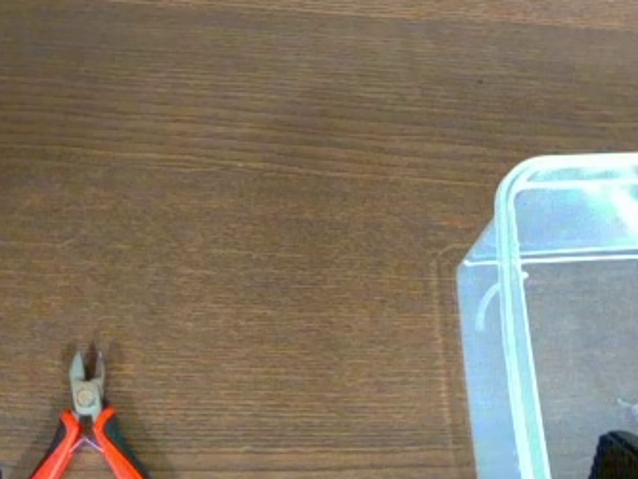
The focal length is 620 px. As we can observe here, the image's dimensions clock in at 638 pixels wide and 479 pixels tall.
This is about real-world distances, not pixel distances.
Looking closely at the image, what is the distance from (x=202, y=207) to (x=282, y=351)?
86 millimetres

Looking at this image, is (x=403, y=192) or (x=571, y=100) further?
(x=571, y=100)

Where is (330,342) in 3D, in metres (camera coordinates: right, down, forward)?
(0.005, 0.050, 0.304)

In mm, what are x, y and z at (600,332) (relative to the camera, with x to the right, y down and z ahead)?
(140, 46, 312)

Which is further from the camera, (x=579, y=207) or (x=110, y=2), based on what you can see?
(x=110, y=2)

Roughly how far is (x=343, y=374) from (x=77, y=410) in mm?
124

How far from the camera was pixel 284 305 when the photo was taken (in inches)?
12.13

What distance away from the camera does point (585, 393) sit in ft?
0.99

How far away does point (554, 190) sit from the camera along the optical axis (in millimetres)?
245

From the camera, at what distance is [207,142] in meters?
0.34

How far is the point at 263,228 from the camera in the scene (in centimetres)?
32.1

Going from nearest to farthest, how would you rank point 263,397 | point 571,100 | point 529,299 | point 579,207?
point 579,207, point 263,397, point 529,299, point 571,100

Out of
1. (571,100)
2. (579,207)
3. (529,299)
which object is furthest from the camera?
(571,100)

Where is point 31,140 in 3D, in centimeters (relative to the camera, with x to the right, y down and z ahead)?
(-15.5, -5.3, 33.0)

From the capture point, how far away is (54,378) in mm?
290

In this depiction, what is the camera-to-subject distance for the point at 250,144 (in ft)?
1.10

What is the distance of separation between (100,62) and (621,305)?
308 mm

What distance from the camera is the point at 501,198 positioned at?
0.742 feet

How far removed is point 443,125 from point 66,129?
20.6 cm

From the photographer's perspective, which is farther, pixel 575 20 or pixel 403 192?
pixel 575 20

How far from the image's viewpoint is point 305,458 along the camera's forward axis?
28.5 centimetres

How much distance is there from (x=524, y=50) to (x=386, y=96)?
0.289 ft

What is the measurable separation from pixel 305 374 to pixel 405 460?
6.1 centimetres
